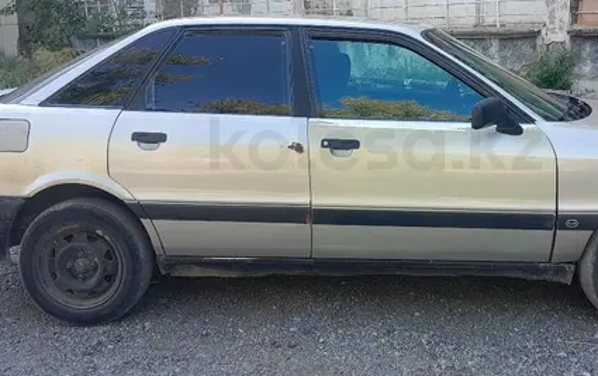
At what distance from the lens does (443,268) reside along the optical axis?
413 cm

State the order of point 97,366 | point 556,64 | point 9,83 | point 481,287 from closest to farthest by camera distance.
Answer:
point 97,366 < point 481,287 < point 556,64 < point 9,83

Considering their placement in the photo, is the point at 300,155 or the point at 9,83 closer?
the point at 300,155

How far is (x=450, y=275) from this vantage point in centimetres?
417

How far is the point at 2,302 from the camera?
4.83 m

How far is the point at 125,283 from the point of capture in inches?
170

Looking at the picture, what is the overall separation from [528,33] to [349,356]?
7.40m

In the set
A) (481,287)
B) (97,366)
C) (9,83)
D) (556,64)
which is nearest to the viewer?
(97,366)

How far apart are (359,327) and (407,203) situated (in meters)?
0.71

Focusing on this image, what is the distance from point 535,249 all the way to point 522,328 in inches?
16.4

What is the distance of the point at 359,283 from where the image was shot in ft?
15.8

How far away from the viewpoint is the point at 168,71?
14.2 ft

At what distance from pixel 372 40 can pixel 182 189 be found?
1.25m

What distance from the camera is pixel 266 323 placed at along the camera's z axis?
431 cm

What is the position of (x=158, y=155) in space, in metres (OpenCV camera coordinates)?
(-0.71, -0.17, 4.18)

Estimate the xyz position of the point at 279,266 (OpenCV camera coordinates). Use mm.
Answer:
(-98, 409, 4272)

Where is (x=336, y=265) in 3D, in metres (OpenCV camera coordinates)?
(0.20, 0.40, 4.24)

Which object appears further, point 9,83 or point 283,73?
point 9,83

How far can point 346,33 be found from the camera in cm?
424

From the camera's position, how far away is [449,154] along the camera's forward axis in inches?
156

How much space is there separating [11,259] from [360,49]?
2.15 meters

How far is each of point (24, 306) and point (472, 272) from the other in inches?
98.8

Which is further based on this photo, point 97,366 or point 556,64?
point 556,64
